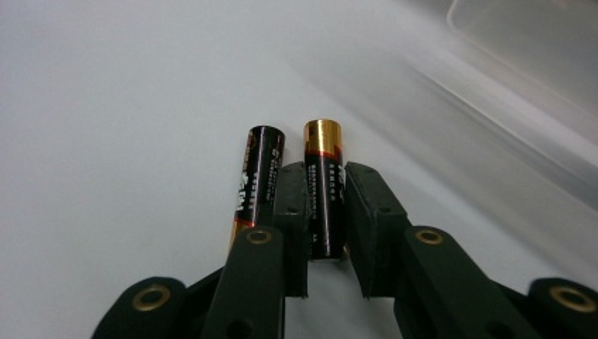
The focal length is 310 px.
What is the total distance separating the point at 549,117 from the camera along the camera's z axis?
119 mm

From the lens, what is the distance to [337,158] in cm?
9.5

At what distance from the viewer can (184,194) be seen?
11.7cm

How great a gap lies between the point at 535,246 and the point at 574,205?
2.2 centimetres

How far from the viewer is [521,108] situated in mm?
122

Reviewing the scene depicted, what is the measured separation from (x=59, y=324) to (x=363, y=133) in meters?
0.127

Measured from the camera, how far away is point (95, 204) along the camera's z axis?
0.387ft

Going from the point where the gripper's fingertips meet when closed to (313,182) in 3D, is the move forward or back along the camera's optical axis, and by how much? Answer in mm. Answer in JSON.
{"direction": "back", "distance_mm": 18}

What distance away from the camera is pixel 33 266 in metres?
0.111

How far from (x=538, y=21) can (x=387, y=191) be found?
12.2 centimetres

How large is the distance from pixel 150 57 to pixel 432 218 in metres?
0.141

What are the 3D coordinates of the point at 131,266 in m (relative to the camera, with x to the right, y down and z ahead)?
(-0.059, 0.034, 0.109)

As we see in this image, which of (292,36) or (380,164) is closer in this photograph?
(380,164)

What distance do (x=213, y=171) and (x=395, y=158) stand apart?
7.1 centimetres

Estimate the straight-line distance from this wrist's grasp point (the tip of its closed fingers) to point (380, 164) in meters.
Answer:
0.025

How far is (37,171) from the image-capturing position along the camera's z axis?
0.125 m

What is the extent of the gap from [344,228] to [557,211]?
7.9 cm

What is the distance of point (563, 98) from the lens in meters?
0.122

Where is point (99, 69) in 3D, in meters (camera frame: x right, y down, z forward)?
(-0.093, -0.047, 0.142)

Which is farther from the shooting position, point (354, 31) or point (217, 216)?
point (354, 31)

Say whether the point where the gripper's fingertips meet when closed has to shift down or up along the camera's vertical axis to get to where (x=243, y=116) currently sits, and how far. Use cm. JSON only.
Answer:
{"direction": "up", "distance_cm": 3.1}

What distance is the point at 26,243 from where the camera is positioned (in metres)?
0.114

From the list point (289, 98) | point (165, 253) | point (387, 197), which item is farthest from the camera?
point (289, 98)

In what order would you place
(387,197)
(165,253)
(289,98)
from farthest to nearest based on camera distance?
1. (289,98)
2. (165,253)
3. (387,197)

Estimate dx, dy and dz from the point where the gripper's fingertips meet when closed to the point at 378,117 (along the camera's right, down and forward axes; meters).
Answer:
(0.024, -0.029, 0.011)

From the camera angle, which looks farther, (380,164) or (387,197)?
(380,164)

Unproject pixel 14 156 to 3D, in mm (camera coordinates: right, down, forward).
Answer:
(-119, -6, 128)
